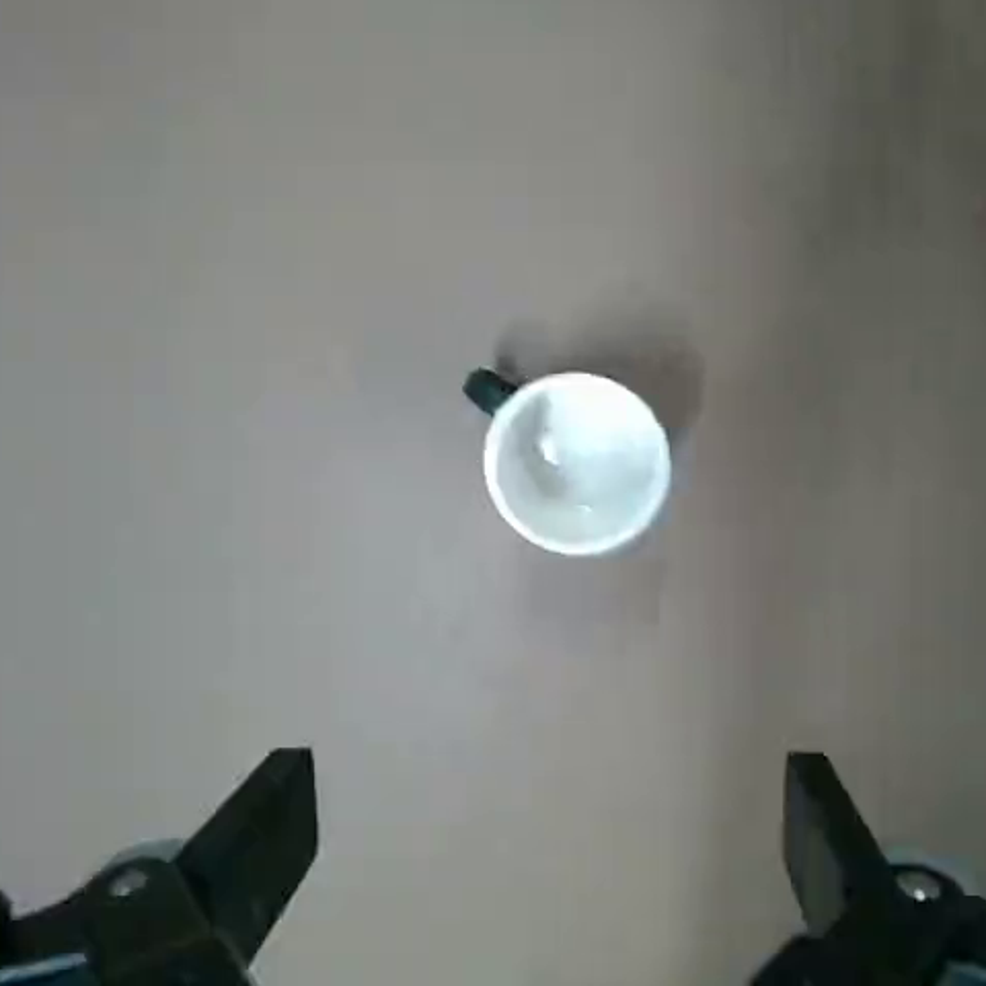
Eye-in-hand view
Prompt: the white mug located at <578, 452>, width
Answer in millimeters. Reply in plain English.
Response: The span of the white mug located at <578, 452> from edge to edge is 102 millimeters.

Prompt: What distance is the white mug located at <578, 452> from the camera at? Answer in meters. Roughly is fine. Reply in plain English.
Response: From where the picture was taken, the white mug located at <578, 452> is about 0.50 meters away.

